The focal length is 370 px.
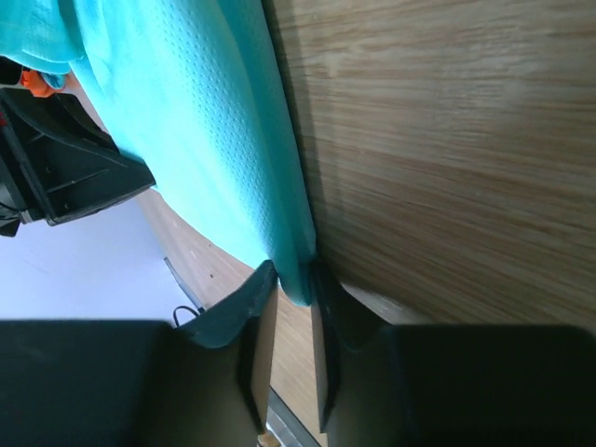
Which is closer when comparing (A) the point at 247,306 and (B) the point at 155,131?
(A) the point at 247,306

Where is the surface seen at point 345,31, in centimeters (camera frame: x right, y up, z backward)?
(1.0, 4.0, -7.6)

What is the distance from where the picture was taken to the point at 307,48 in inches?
3.45

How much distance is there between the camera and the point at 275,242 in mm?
125

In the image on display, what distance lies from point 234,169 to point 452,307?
74 mm

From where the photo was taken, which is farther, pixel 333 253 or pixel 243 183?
pixel 333 253

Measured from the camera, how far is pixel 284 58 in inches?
3.80

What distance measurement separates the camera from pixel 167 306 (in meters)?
0.924

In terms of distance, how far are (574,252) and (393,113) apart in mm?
42

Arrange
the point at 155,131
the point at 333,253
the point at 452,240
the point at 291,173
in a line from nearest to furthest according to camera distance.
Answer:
the point at 452,240, the point at 291,173, the point at 333,253, the point at 155,131

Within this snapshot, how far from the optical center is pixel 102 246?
78.3 centimetres

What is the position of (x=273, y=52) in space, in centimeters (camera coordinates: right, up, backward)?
(-0.7, 4.5, -9.6)

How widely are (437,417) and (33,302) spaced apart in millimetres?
910

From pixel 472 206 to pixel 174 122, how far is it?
0.363 feet

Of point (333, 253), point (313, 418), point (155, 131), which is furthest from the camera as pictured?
point (313, 418)

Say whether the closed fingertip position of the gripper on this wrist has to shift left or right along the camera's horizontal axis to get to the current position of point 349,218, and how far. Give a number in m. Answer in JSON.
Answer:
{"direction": "right", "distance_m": 0.018}

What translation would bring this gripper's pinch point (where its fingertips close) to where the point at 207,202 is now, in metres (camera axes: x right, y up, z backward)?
(-0.038, 0.027, -0.013)

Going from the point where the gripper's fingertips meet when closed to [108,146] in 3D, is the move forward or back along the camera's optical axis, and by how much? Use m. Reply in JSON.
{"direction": "forward", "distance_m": 0.136}

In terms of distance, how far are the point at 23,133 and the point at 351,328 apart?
0.289 meters

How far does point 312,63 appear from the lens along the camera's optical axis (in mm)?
89

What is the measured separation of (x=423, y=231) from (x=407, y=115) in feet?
0.097

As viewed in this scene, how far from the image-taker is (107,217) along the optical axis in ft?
2.525

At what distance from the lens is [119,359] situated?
1.29 inches

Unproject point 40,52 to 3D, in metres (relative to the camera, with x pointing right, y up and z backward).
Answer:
(-0.121, 0.079, -0.168)

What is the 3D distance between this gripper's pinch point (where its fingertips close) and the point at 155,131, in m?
0.088

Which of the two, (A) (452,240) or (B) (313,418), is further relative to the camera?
(B) (313,418)

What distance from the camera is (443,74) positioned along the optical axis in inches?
2.49
